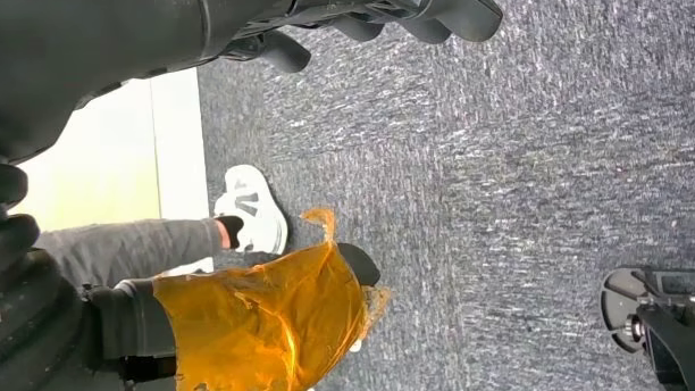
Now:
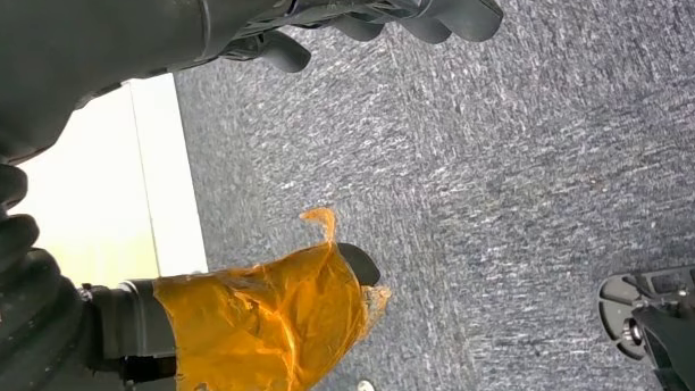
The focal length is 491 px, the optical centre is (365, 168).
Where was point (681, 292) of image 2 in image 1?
[692, 298]
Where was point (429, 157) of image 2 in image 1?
[449, 117]
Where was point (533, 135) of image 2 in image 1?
[563, 112]
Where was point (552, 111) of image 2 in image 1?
[589, 90]
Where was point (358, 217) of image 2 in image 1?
[366, 167]
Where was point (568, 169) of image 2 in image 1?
[594, 153]
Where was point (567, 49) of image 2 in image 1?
[618, 25]
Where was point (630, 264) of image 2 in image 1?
[642, 259]
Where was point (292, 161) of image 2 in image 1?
[305, 100]
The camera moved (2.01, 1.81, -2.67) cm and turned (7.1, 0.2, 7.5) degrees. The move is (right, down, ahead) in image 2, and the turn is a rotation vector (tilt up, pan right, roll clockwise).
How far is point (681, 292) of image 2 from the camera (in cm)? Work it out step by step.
Same point in image 1: (692, 298)
Lens distortion: small
Without the rotation = (692, 298) rotated by (-7.1, -0.2, -7.5) degrees = (720, 319)
Disparity in x = 720 − 681 = 39 px
Pixels from centre = 720 − 365 = 355 px
Depth = (focal length × move right − pixels from centre × move ahead) / disparity = (491 × 2.01 − 355 × (-2.67)) / 39 = (986.91 − (-947.85)) / 39 = 1934.76 / 39 = 49.6 cm
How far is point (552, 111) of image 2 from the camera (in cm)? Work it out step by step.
Same point in image 1: (589, 90)
Lens distortion: small
Without the rotation = (589, 90) rotated by (-7.1, -0.2, -7.5) degrees = (576, 124)
Disparity in x = 576 − 552 = 24 px
Pixels from centre = 576 − 365 = 211 px
Depth = (focal length × move right − pixels from centre × move ahead) / disparity = (491 × 2.01 − 211 × (-2.67)) / 24 = (986.91 − (-563.37)) / 24 = 1550.28 / 24 = 64.6 cm
